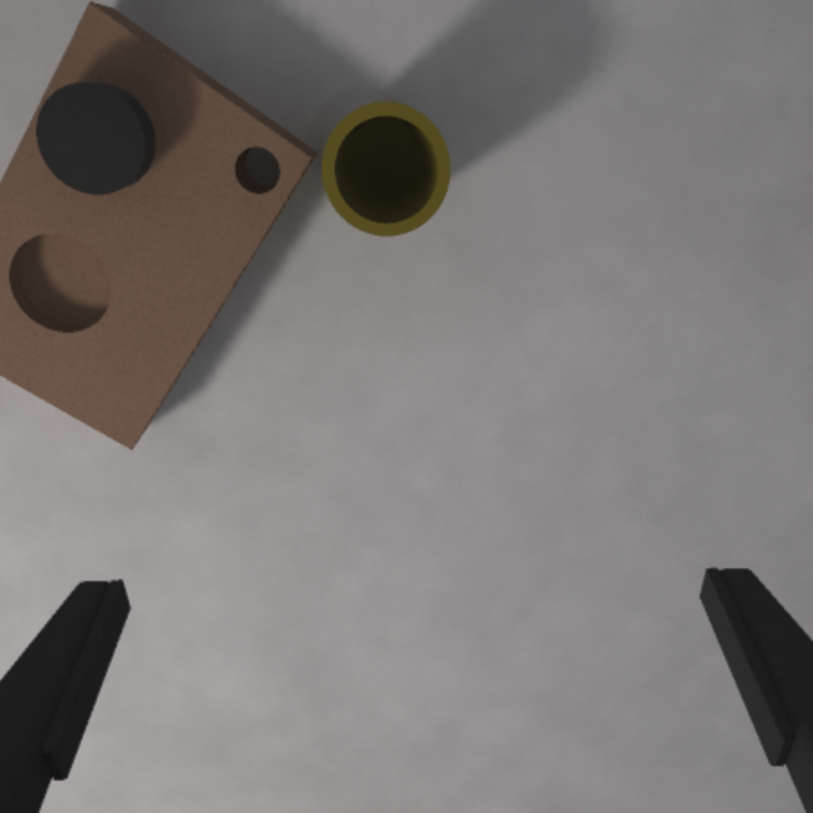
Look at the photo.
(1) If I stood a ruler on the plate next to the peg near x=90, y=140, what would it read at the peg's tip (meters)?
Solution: 0.017
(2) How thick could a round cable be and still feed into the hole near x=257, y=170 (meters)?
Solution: 0.018
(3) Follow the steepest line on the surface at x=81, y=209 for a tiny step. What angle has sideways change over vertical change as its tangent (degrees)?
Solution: 90
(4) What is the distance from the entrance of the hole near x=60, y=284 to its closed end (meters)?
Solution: 0.011
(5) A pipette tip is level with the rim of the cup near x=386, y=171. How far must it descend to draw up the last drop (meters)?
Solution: 0.051
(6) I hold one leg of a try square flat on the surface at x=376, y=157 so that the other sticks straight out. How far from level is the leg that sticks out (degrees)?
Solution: 90
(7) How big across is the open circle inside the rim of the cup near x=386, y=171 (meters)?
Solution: 0.039
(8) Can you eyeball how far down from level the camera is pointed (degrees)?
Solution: 69
